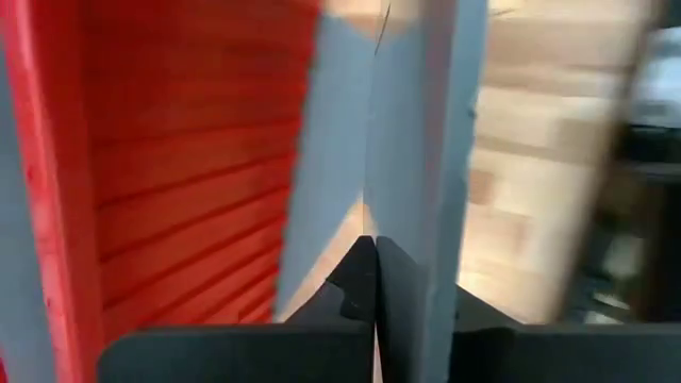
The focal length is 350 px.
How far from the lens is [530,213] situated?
251mm

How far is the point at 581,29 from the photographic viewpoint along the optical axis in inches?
8.34

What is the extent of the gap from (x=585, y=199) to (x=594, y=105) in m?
0.062

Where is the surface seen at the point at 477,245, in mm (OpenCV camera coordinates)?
(103, 42, 274)

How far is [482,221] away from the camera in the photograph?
0.267 m

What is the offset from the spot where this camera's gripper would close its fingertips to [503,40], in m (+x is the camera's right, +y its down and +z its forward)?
(0.095, -0.121, 0.122)

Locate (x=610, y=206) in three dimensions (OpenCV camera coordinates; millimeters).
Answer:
(145, 8, 187)

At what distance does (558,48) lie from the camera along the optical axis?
0.219 meters

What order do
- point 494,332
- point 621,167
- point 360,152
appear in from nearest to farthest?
point 494,332
point 621,167
point 360,152

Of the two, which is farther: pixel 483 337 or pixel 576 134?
pixel 576 134

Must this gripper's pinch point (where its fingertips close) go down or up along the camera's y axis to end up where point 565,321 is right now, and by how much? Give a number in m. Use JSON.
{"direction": "down", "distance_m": 0.079}

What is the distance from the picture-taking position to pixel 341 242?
0.320 m

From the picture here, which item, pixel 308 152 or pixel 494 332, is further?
pixel 308 152

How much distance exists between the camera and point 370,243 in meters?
0.101

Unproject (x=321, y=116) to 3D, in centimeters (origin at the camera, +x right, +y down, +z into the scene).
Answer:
(-2.2, -6.5, 29.6)

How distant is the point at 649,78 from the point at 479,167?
4.32 inches

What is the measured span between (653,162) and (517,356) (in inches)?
8.71

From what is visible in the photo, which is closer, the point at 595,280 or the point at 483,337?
the point at 483,337

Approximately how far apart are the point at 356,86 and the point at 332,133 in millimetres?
44

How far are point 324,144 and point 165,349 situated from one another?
273mm

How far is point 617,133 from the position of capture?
0.710ft

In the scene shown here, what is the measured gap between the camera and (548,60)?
22.3cm

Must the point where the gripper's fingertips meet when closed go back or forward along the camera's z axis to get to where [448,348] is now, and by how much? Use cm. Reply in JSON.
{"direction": "back", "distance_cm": 5.9}

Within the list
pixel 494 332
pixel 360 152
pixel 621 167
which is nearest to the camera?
pixel 494 332

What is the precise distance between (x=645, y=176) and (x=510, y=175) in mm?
80

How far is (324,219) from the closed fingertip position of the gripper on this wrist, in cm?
21.1

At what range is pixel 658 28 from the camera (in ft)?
0.645
